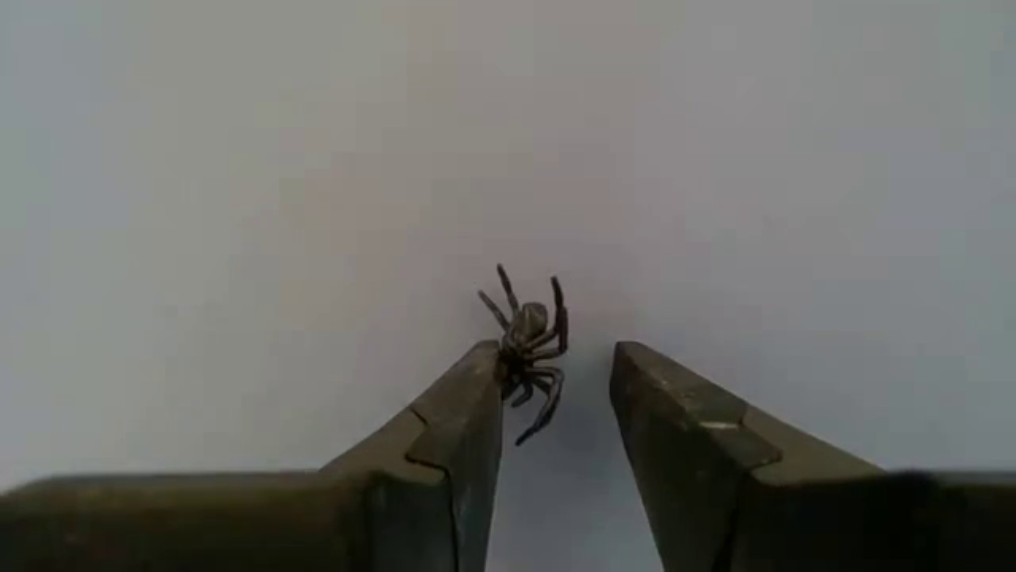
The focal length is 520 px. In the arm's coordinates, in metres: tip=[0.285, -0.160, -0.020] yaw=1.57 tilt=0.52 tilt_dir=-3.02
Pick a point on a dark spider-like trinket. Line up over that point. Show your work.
Dark spider-like trinket: pixel (527, 334)
Going straight down, the gripper lands at: (556, 372)
Offset right in the image ≈ -0.006 m
Offset up in the image ≈ 0.007 m
Image right, in the arm's axes = (cos(yaw), sin(yaw)) = (cos(1.57), sin(1.57)) = (0.001, 1.000)
Image up, in the arm's axes = (-sin(yaw), cos(yaw)) = (-1.000, 0.001)
Move = offset right × image right + offset up × image up = -0.006 × (0.001, 1.000) + 0.007 × (-1.000, 0.001) = (-0.007, -0.006) m
Target = tip + move = (0.285, -0.160) + (-0.007, -0.006) = (0.278, -0.166) m
Length of the move = √((-0.007)² + (-0.006)²) = 0.009 m
Lined up to begin with (within 0.02 m)? 0.009 < 0.02, so yes
